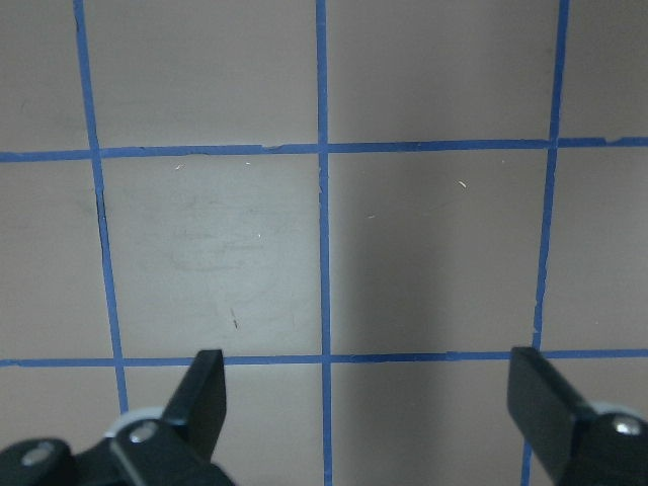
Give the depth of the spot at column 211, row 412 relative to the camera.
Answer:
Around 12.9 centimeters
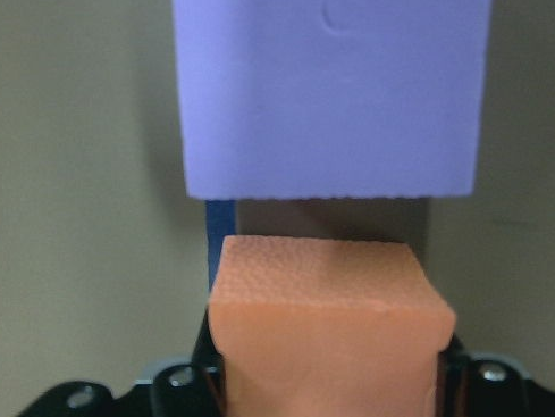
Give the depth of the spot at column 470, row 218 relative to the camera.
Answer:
Around 17.1 centimeters
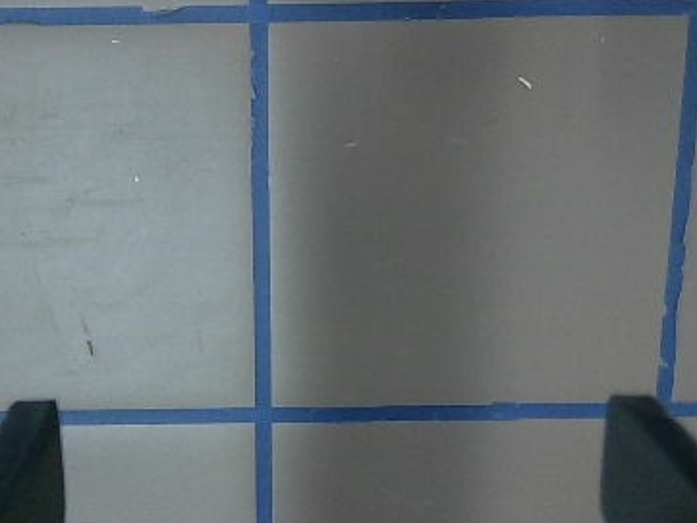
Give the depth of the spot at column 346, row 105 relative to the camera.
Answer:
Around 50.0 centimeters
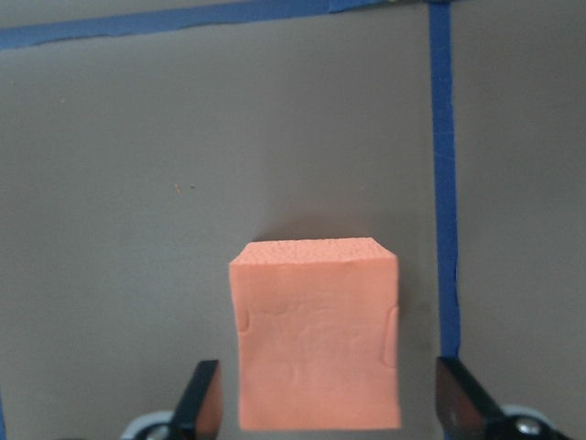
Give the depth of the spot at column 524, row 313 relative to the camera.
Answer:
Around 20.8 centimeters
